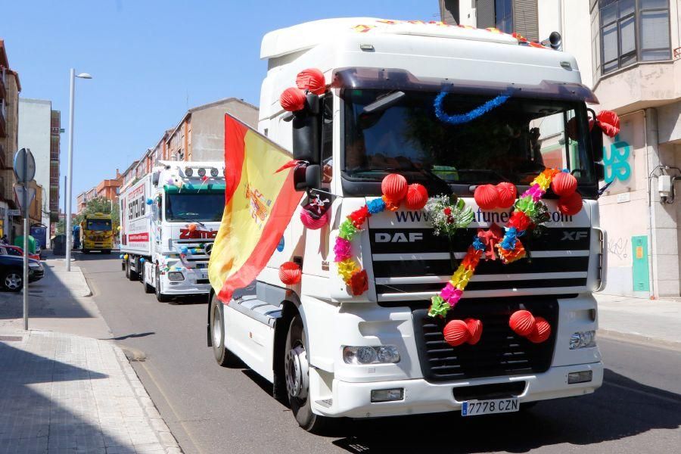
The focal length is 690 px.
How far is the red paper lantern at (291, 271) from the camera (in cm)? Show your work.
Edge pixels: (290, 261), (290, 285)
Real size ≈ 21.3 cm
Size in pixels = 285 - 261 = 24 px
Depth = focal length * real size / size in pixels = 690 * 21.3 / 24 = 612.4 cm
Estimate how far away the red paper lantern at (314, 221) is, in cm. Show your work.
Edge pixels: (299, 217), (328, 221)
Real size ≈ 23.4 cm
Size in pixels = sqrt((328 - 299)^2 + (221 - 217)^2) = 29 px
Depth = focal length * real size / size in pixels = 690 * 23.4 / 29 = 556.8 cm
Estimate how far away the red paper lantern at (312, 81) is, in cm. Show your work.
Edge pixels: (295, 81), (325, 81)
Real size ≈ 23.7 cm
Size in pixels = 325 - 295 = 30 px
Depth = focal length * real size / size in pixels = 690 * 23.7 / 30 = 545.1 cm
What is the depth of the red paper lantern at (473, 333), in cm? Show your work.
Edge pixels: (473, 318), (474, 345)
Real size ≈ 20.2 cm
Size in pixels = sqrt((474 - 473)^2 + (345 - 318)^2) = 27 px
Depth = focal length * real size / size in pixels = 690 * 20.2 / 27 = 516.2 cm
